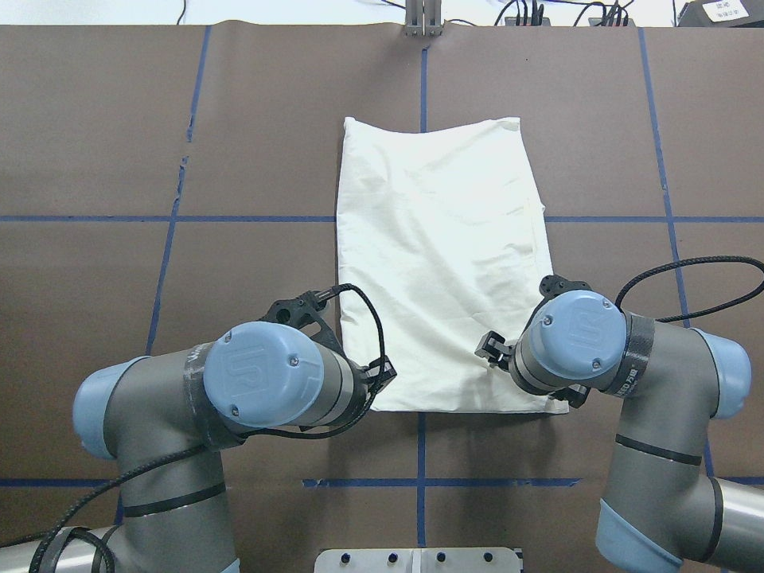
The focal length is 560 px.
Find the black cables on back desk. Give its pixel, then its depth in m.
(524, 9), 1.139 m
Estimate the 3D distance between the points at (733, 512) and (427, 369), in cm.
41.8
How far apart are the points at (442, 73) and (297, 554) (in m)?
0.81
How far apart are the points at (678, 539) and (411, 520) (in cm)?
37.0
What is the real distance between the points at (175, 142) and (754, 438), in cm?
101.6
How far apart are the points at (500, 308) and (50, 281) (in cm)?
69.2
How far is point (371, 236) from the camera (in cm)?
88.0
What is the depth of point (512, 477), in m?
0.76
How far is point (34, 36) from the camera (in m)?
1.03
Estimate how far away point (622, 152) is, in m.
0.95
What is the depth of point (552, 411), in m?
0.79
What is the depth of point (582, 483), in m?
0.76
